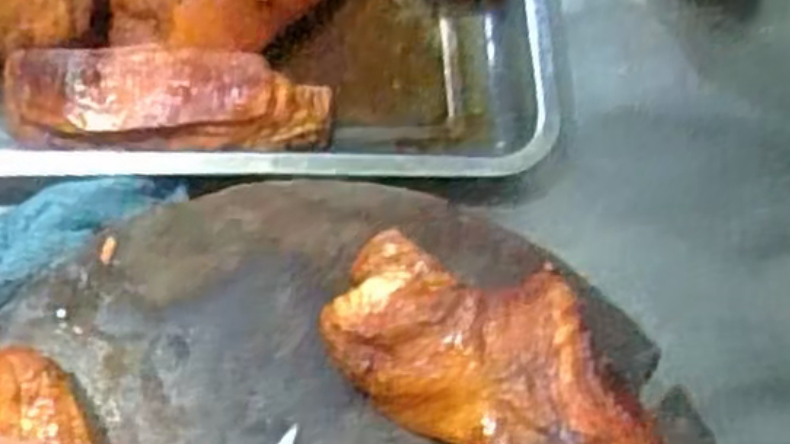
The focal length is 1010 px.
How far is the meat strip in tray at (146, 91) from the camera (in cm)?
60.4
